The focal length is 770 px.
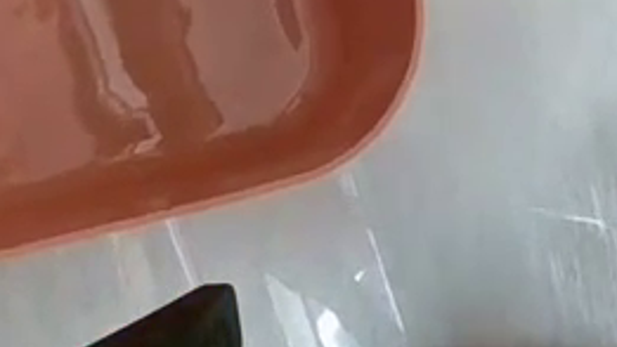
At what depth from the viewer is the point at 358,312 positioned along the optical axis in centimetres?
34.2

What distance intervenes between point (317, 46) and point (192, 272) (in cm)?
11.1

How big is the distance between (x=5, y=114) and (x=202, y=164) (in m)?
0.08

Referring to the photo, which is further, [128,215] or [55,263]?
[55,263]

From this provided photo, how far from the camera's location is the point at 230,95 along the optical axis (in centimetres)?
33.7

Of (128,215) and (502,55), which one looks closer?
(128,215)

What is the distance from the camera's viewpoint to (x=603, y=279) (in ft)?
1.13

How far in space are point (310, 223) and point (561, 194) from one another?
11.6cm

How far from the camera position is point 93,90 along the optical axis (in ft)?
1.10

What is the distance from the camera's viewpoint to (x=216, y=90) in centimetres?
33.8

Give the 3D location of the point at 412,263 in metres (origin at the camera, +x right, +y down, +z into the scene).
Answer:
(0.048, 0.040, 0.342)

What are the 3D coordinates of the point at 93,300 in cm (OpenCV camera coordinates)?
(-8.8, 5.4, 34.1)

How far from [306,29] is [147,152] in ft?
0.28

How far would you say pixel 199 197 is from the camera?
0.778 ft

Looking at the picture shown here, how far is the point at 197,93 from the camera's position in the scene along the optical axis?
0.34m

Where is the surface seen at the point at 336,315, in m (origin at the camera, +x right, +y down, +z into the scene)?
(0.014, 0.063, 0.342)

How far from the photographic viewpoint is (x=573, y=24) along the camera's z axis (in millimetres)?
343

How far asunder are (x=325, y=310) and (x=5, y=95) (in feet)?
0.52

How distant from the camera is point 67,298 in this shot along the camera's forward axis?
0.34 meters

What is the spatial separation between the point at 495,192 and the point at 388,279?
0.205 feet
